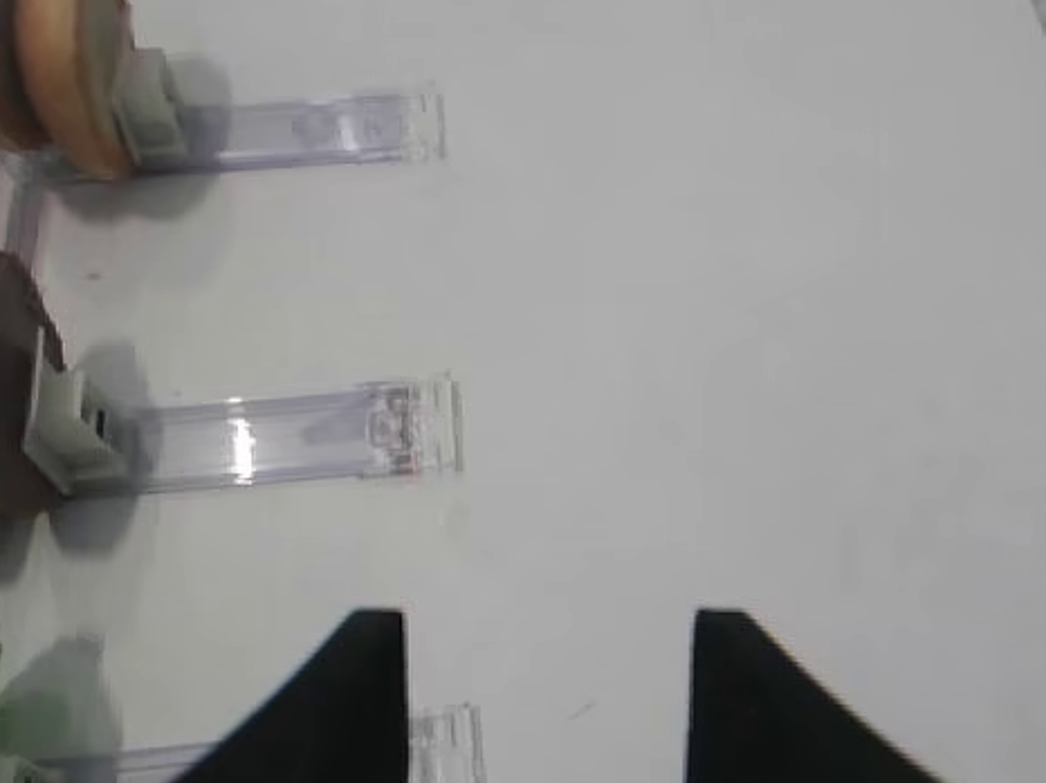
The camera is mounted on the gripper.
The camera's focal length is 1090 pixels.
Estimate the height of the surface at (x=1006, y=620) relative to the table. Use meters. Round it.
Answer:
0.00 meters.
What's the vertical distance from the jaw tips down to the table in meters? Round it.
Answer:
0.24 meters.
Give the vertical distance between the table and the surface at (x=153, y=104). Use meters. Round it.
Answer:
0.03 meters.
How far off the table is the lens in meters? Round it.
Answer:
0.36 meters.
